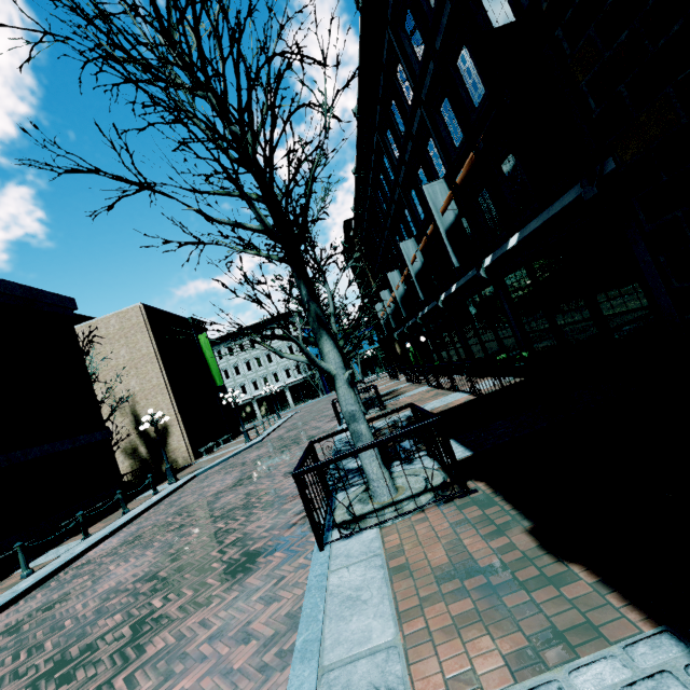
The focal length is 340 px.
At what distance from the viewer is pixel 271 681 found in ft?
9.23

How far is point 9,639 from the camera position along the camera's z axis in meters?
5.66

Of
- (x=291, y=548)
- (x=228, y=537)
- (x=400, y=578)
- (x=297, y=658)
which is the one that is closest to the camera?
(x=297, y=658)

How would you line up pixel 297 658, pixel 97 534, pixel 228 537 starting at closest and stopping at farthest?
pixel 297 658 → pixel 228 537 → pixel 97 534

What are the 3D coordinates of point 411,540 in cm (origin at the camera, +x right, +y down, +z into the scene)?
(74, 219, 387)

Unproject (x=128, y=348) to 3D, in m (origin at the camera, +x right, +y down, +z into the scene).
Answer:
(-15.21, 0.27, 24.28)

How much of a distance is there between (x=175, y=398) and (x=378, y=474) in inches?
907

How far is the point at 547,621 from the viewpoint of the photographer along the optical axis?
2.30 m

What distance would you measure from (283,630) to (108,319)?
88.4ft

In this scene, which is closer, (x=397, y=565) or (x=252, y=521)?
(x=397, y=565)

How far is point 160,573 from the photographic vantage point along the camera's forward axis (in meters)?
6.07

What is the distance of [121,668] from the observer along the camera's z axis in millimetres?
3744

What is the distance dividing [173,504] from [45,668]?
8.09 meters

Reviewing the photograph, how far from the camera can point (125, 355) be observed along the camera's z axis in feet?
79.6

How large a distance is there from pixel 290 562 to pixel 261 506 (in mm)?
3356

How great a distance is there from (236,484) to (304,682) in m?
9.49

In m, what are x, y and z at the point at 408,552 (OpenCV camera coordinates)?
(0.67, 2.20, 3.66)

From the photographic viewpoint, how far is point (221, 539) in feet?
21.6

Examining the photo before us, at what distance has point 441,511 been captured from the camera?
4262 mm

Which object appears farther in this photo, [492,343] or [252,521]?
[492,343]

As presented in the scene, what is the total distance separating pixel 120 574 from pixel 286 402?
43421 mm

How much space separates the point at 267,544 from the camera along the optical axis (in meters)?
5.53

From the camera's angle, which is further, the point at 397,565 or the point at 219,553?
the point at 219,553
